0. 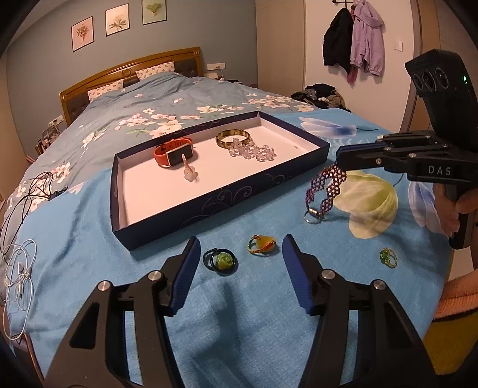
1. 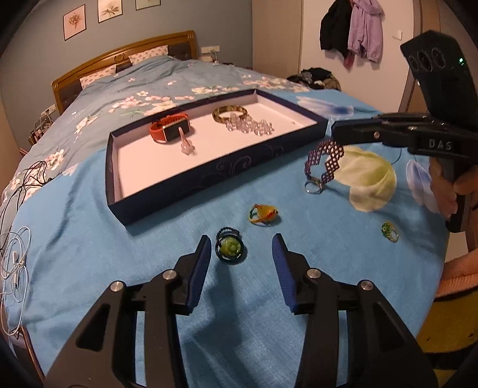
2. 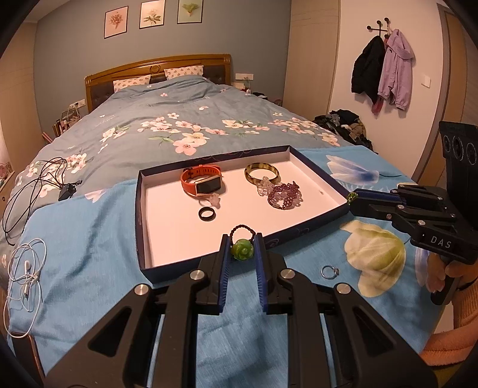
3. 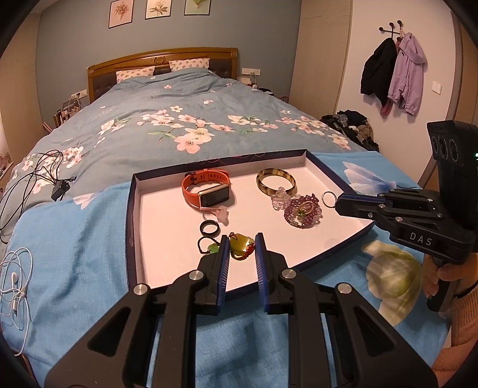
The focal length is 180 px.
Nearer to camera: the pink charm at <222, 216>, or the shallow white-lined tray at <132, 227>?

The shallow white-lined tray

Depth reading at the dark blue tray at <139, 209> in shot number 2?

Approx. 21 cm

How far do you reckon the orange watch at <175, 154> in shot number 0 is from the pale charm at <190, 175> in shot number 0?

Approx. 5 cm

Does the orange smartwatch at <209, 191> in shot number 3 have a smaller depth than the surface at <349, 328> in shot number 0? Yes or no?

No

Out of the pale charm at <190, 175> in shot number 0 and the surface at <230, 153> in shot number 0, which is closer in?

The pale charm at <190, 175> in shot number 0

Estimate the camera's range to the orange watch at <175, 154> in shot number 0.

Approx. 26 cm

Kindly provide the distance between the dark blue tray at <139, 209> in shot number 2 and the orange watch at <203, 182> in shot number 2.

Approx. 10 cm

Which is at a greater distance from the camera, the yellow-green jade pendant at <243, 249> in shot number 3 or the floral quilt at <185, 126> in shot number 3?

The floral quilt

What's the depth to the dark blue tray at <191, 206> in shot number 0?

Approx. 17 cm

